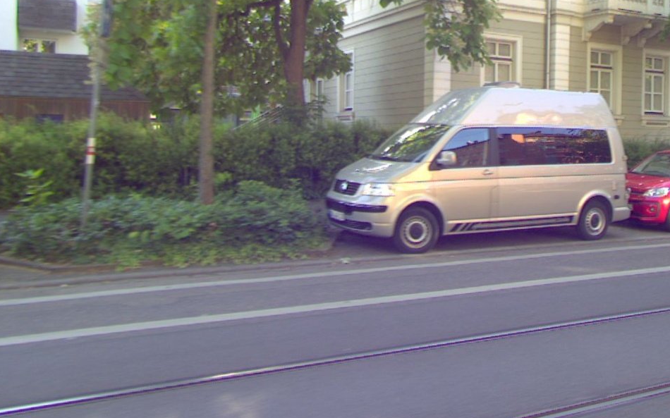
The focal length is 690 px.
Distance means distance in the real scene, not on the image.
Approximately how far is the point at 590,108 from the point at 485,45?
25.3 ft

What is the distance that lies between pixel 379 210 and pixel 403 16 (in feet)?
34.6

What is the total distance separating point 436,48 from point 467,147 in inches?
199

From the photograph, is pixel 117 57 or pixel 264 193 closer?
pixel 264 193

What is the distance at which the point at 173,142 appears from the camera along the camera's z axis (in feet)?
44.8

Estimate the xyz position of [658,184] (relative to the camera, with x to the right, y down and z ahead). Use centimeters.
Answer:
(603, -40, 1232)

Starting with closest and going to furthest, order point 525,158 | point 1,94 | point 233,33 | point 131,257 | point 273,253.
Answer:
point 131,257 → point 273,253 → point 525,158 → point 1,94 → point 233,33

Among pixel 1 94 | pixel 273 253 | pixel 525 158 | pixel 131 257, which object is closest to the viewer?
pixel 131 257

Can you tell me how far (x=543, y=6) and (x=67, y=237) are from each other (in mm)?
14413

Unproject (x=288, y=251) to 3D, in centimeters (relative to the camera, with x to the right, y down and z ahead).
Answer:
(-59, 53, 951)

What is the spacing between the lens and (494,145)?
33.5 ft

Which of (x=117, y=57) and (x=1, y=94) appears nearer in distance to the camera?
(x=117, y=57)

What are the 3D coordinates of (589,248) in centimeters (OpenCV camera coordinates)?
(361, 55, 956)

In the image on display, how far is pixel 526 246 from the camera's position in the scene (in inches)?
384

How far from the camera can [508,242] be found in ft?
34.3

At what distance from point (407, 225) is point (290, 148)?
5292 mm

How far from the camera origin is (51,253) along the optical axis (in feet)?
28.8

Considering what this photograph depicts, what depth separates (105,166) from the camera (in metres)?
13.4

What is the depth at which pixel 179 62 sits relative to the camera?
31.5ft

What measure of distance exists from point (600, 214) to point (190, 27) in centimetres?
709

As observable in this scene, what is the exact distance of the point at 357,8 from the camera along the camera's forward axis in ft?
70.2

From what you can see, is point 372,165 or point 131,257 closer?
point 131,257

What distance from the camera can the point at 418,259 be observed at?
8.76 metres
